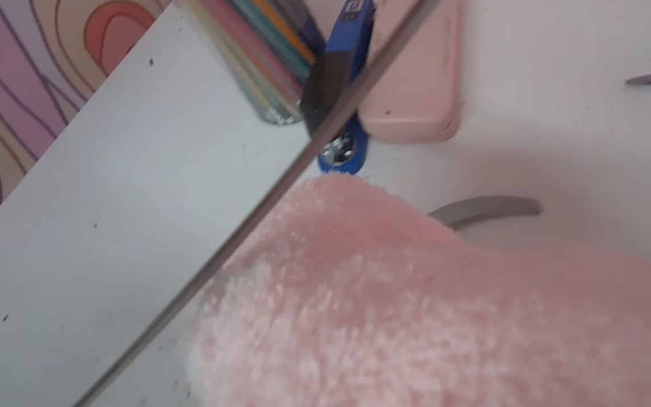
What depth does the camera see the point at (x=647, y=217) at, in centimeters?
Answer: I'd say 20.2 centimeters.
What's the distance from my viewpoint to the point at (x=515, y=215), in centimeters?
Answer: Around 23.0 centimeters.
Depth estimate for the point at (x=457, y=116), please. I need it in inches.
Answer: I'd say 10.4 inches.
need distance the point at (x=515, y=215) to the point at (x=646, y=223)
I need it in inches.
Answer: ~2.8 inches
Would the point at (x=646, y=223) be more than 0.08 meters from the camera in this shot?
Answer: yes
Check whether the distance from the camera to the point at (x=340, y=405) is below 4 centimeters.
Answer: no
